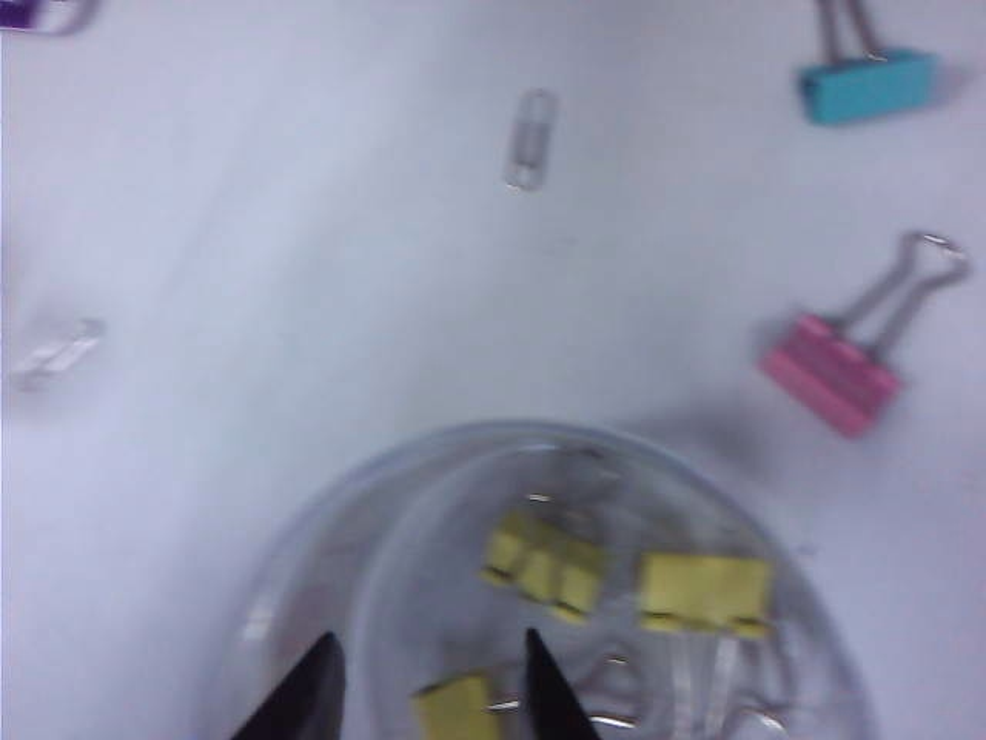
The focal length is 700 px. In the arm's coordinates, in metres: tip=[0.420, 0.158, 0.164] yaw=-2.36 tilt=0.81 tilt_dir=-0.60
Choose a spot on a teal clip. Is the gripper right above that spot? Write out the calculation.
Teal clip: at (866, 85)
Going straight down, the gripper lands at: (525, 602)
Error right in the image ≈ 0.079 m
Error up in the image ≈ 0.114 m
Image right, in the arm's axes = (cos(yaw), sin(yaw)) = (cos(-2.36), sin(-2.36)) = (-0.710, -0.704)
Image up, in the arm's axes = (-sin(yaw), cos(yaw)) = (0.704, -0.710)
Move = error right × image right + error up × image up = 0.079 × (-0.710, -0.704) + 0.114 × (0.704, -0.710) = (0.024, -0.137) m
New position = tip + move = (0.420, 0.158) + (0.024, -0.137) = (0.444, 0.021) m
Distance to move = √(0.024² + (-0.137)²) = 0.139 m
Lined up (within 0.02 m)? 0.139 ≥ 0.02, so no
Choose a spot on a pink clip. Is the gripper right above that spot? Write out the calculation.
Pink clip: at (832, 375)
Going straight down, the gripper lands at: (525, 602)
Error right in the image ≈ 0.069 m
Error up in the image ≈ 0.050 m
Image right, in the arm's axes = (cos(yaw), sin(yaw)) = (cos(-2.36), sin(-2.36)) = (-0.710, -0.704)
Image up, in the arm's axes = (-sin(yaw), cos(yaw)) = (0.704, -0.710)
Move = error right × image right + error up × image up = 0.069 × (-0.710, -0.704) + 0.050 × (0.704, -0.710) = (-0.014, -0.084) m
New position = tip + move = (0.420, 0.158) + (-0.014, -0.084) = (0.406, 0.074) m
Distance to move = √((-0.014)² + (-0.084)²) = 0.085 m
Lined up (within 0.02 m)? 0.085 ≥ 0.02, so no
